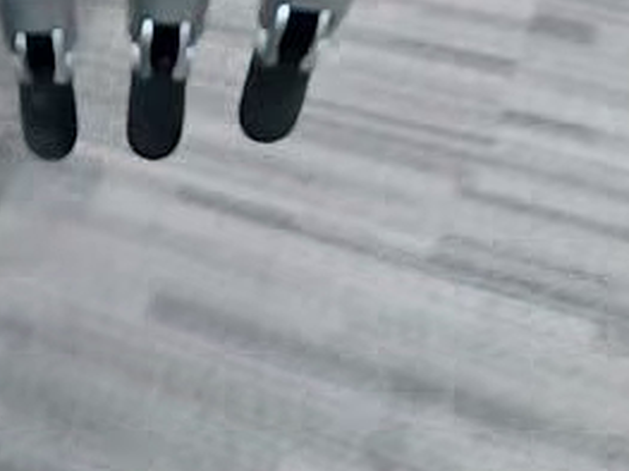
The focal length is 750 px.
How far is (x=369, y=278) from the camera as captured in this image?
0.831 m

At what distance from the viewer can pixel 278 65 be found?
0.148m

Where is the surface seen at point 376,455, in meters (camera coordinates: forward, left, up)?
(0.730, -0.055, -0.204)

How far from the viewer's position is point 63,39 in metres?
0.153

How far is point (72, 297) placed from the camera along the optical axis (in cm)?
78.1

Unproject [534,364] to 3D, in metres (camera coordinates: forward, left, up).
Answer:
(0.798, -0.201, -0.125)

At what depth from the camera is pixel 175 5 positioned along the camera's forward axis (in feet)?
0.472

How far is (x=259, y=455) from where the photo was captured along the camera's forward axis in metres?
0.717

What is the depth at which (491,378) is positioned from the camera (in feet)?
2.575

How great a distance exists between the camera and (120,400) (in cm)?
72.8

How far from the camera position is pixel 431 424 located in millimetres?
753

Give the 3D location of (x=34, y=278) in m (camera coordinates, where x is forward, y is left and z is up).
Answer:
(0.785, 0.302, -0.046)
